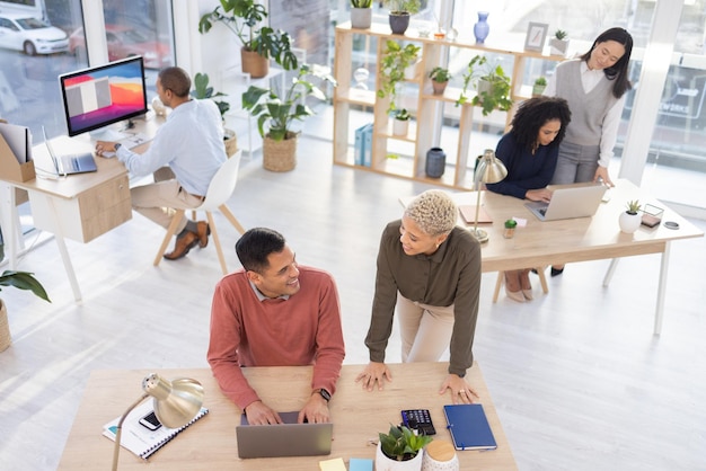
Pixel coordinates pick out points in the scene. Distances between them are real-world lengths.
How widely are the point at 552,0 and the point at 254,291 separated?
3817 mm

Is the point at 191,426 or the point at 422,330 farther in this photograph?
the point at 422,330

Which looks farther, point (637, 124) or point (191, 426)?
point (637, 124)

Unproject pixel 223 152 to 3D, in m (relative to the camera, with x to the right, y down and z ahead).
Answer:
(-0.79, -0.51, 4.32)

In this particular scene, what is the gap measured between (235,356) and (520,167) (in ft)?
6.98

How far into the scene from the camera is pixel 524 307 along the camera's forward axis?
430 cm

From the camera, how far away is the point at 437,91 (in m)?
5.53

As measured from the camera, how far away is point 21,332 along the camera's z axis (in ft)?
12.6

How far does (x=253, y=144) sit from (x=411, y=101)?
4.72 feet

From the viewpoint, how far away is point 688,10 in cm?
491

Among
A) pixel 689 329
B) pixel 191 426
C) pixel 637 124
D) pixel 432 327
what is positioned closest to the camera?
pixel 191 426

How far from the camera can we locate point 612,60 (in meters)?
3.89

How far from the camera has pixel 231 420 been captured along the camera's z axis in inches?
88.3

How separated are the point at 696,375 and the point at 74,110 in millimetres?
3843

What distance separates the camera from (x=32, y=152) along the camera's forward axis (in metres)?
4.00

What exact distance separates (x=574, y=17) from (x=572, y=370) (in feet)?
9.00

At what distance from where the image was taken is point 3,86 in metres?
4.39

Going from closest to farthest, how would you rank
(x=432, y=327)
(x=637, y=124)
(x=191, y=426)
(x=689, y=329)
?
(x=191, y=426) → (x=432, y=327) → (x=689, y=329) → (x=637, y=124)

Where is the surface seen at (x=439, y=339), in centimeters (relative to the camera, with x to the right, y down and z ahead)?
(37, 45, 301)

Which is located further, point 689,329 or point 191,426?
point 689,329

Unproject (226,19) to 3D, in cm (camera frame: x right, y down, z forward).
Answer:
(-103, -176, 573)

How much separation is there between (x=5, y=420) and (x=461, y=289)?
2.24 meters

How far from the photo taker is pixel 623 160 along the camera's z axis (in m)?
5.46
